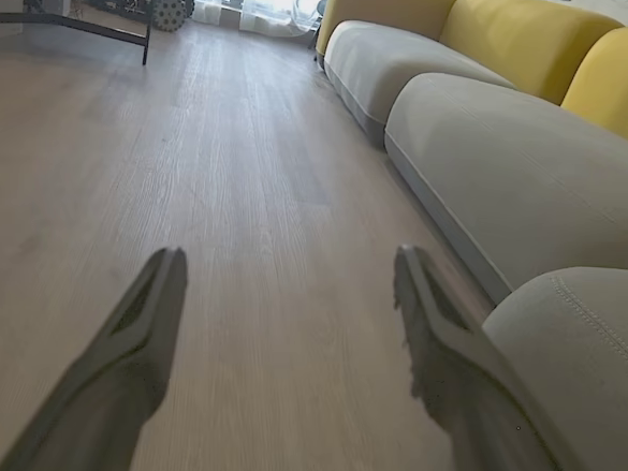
Tell me how far into the scene point (506, 58) sits, measured from the camera. Answer in centimetres. 212.7
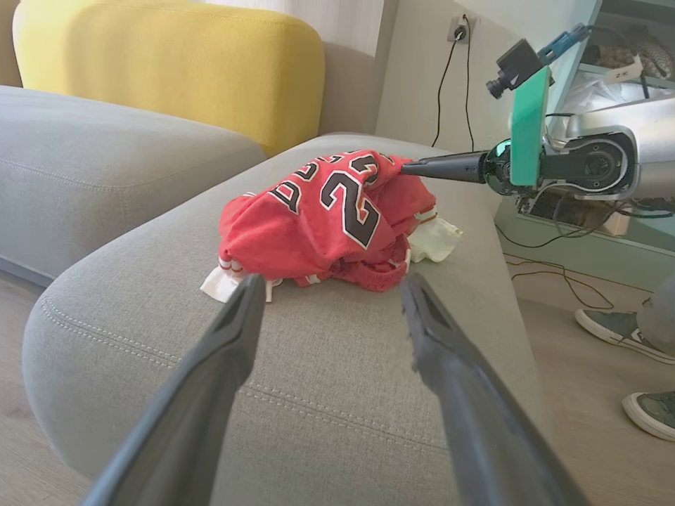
Tell me how far into the scene the pale wall at (414, 77) sits, measured from the camera. Answer in centimetres. 133.8
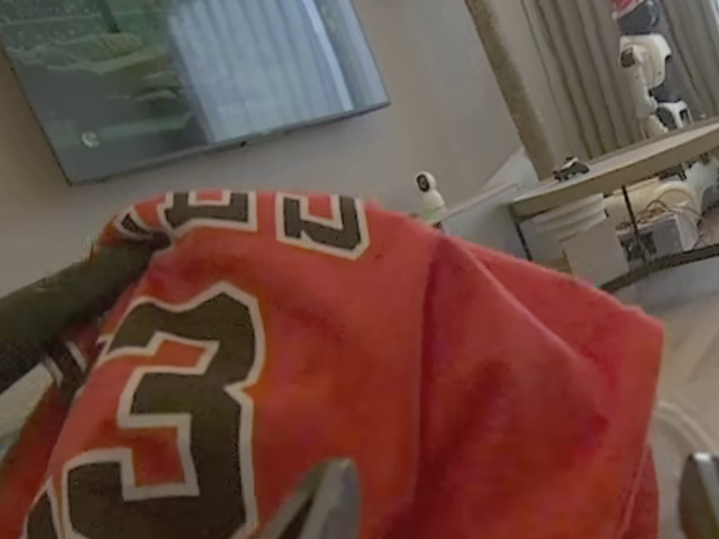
Tell me how far into the scene point (196, 48) sits, measured from the camera. Answer in centimetres. 232.2
